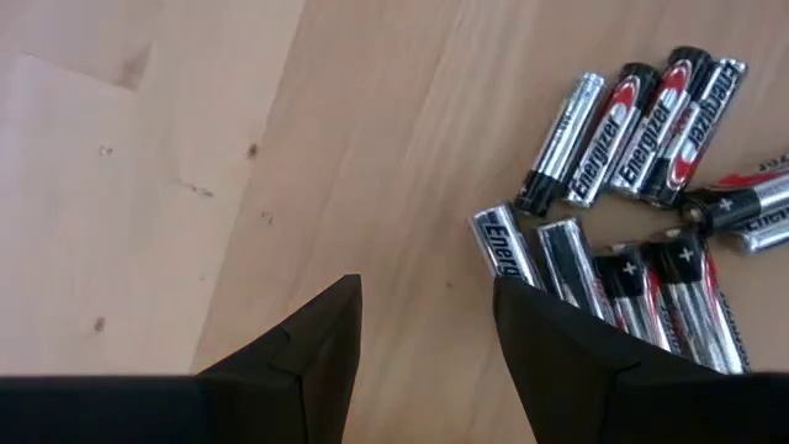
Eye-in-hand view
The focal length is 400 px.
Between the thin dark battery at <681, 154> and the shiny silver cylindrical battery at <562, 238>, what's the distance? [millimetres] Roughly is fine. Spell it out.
Forty millimetres.
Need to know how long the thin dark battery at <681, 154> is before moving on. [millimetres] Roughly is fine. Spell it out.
Forty-three millimetres.
